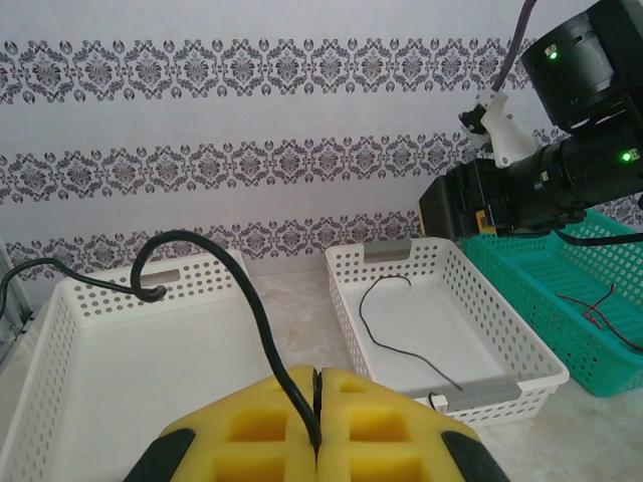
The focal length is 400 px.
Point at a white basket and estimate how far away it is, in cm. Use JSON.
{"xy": [449, 318], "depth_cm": 59.4}
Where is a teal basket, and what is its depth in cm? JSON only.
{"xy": [586, 348], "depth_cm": 45.6}
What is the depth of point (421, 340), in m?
0.558
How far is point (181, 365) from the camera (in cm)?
51.7
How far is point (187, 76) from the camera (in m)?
0.516
